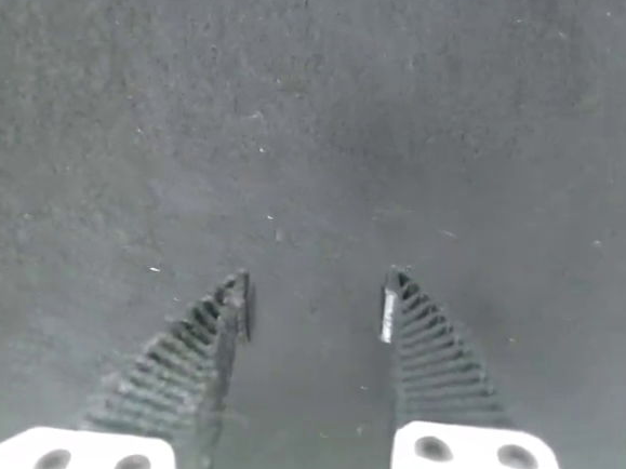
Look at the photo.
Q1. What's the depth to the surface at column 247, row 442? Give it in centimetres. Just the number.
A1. 19.7

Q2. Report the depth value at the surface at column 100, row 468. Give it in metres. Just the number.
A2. 0.073

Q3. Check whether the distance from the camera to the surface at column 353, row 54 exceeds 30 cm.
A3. Nope.

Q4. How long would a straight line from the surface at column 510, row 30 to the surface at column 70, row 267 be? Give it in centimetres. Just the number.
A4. 18.0

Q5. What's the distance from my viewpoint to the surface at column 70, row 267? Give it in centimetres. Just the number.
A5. 17.6

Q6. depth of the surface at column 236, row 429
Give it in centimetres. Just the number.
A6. 19.5

